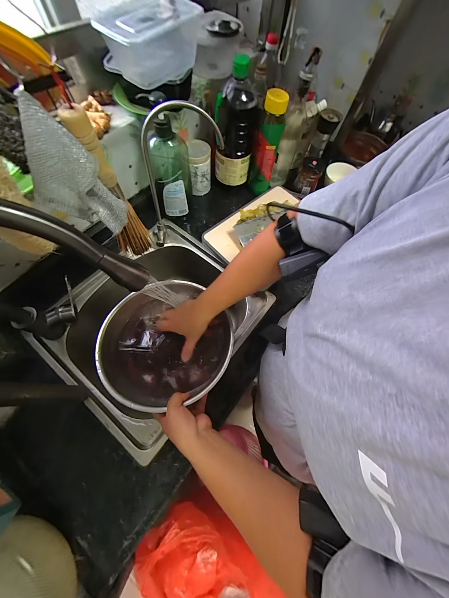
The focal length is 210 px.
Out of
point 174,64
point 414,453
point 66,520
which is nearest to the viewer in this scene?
point 414,453

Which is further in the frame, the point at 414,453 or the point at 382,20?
the point at 382,20

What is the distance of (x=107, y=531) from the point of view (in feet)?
1.172

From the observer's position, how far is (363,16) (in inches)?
20.87

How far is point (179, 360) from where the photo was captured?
1.487 feet

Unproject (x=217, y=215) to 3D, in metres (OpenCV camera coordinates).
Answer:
(-0.021, -0.259, 0.657)

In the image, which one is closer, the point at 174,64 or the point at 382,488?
the point at 382,488

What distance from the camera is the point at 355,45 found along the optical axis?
592 millimetres

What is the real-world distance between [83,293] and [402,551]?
641 millimetres

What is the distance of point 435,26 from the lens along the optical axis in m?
0.617

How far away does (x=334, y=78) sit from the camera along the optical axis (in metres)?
0.668

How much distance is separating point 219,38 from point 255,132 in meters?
0.205

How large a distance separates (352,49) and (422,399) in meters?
0.924

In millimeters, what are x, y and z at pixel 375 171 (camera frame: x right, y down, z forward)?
(155, -132, 220)

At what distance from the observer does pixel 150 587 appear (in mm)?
381

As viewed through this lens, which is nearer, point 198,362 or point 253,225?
point 198,362

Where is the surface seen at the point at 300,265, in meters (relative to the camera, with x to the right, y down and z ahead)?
(0.113, -0.049, 0.317)

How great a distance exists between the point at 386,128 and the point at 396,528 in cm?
106.1

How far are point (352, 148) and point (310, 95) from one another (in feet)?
0.979

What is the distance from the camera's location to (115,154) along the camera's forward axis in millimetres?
493

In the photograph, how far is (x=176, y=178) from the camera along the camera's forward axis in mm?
526

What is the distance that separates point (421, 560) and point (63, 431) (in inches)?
24.09

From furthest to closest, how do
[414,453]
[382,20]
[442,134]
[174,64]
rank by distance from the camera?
1. [382,20]
2. [174,64]
3. [442,134]
4. [414,453]
